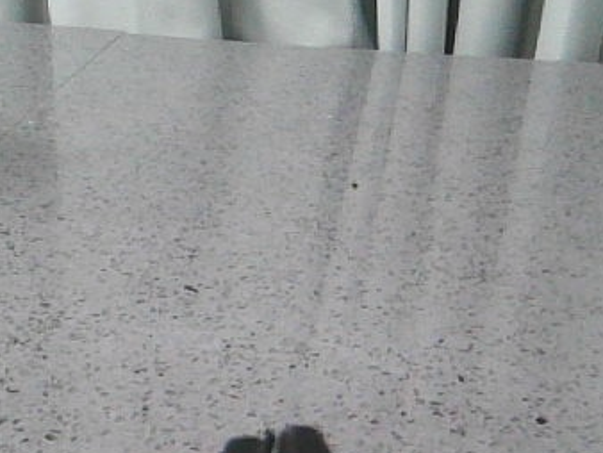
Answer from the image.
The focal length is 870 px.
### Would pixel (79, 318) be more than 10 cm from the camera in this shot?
Yes

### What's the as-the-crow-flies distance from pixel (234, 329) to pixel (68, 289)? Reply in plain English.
I'd say 6.4 cm.

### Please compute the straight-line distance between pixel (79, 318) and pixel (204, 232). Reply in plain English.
Roughly 7.8 cm.

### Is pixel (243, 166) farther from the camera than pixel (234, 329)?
Yes

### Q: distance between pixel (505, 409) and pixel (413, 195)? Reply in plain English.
roughly 15.7 cm

